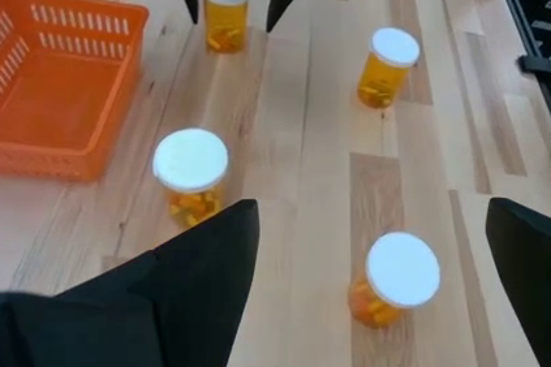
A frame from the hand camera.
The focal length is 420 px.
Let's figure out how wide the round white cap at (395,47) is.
4.4cm

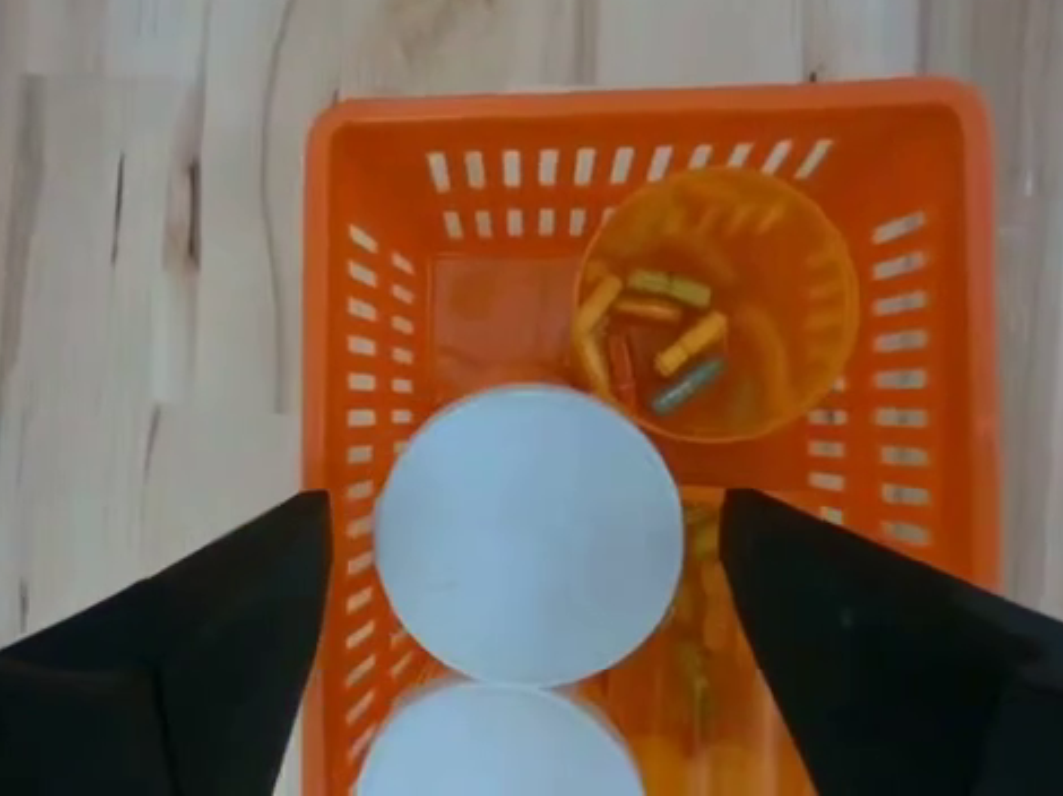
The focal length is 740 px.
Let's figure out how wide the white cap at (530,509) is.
4.4cm

